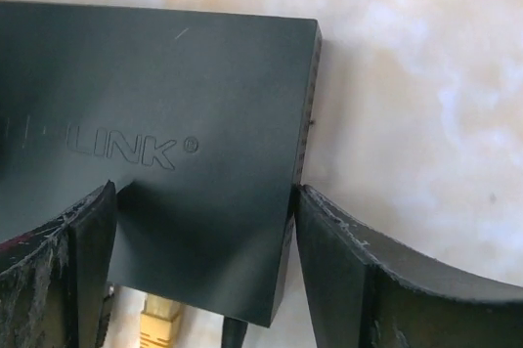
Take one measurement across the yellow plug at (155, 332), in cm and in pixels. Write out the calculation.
True size ≈ 1.3 cm
Opposite edges: (140, 329), (175, 338)
Size in pixels = √((175 − 140)² + (338 − 329)²) = 36 px
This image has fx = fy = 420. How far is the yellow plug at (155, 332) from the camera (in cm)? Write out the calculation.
Depth = focal length × true size / size in pixels = 420 × 1.3 / 36 = 15.2 cm
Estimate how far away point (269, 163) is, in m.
0.132
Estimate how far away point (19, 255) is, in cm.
8.5
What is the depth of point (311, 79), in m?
0.134
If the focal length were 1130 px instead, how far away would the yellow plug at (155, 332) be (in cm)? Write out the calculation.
Depth = focal length × true size / size in pixels = 1130 × 1.3 / 36 = 40.8 cm
